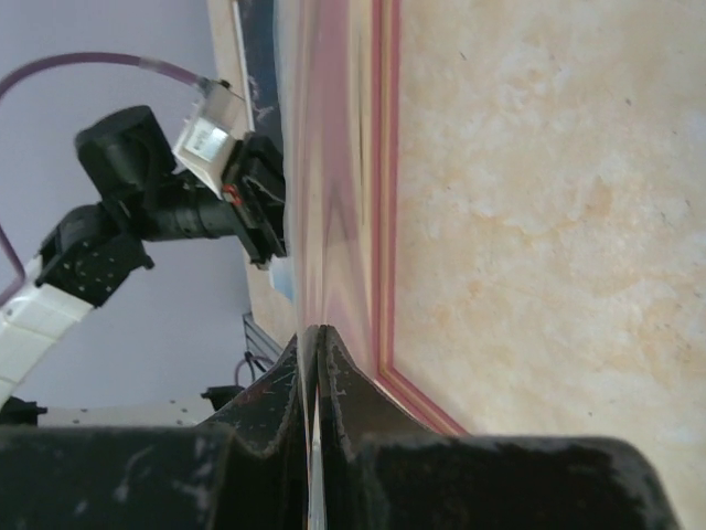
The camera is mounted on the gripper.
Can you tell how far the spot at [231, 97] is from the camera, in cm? 34.4
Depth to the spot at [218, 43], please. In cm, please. 73.4
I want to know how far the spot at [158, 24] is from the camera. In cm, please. 76.6
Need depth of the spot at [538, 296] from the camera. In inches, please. 11.4
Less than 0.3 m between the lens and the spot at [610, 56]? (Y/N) Y.
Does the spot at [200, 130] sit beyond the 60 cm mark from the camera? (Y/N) N.
